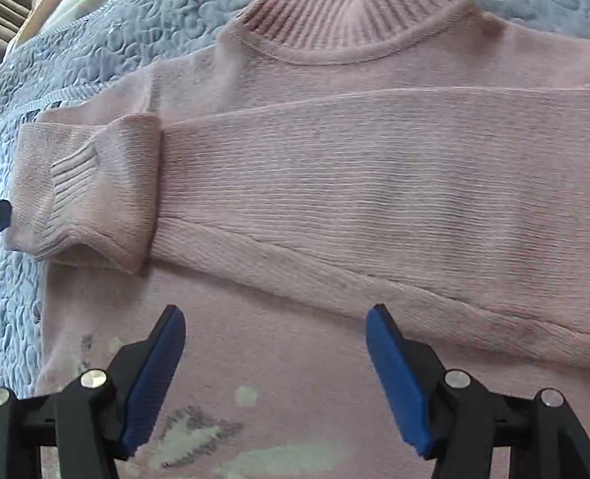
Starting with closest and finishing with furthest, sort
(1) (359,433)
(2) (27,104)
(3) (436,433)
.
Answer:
(3) (436,433), (1) (359,433), (2) (27,104)

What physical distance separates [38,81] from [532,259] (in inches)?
24.39

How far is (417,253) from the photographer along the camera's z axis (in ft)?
0.517

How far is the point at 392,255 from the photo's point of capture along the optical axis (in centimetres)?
16.2

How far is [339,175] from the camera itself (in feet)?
0.603

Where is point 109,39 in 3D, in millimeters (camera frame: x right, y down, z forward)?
(-198, -216, 293)

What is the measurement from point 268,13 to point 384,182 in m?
0.158

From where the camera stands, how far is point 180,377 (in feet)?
0.627

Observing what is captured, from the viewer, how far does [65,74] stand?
31.2 centimetres

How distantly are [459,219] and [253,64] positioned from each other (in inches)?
6.81

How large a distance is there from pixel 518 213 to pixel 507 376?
0.075 meters

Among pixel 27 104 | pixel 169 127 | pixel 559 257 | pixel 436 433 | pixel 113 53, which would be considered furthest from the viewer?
pixel 27 104

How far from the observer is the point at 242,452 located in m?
0.166

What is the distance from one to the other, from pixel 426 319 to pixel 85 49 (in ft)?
1.392

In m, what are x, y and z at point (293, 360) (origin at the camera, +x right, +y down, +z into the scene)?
(-0.001, 0.062, 0.172)

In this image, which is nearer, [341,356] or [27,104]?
[341,356]

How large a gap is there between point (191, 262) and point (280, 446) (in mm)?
119

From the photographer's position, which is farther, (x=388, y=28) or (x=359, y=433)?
(x=388, y=28)

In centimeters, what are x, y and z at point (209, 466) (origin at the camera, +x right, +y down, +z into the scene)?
(-4.8, 13.4, 16.9)

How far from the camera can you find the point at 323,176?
188 millimetres

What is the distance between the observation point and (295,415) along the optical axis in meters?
0.163

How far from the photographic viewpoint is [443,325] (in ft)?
0.475
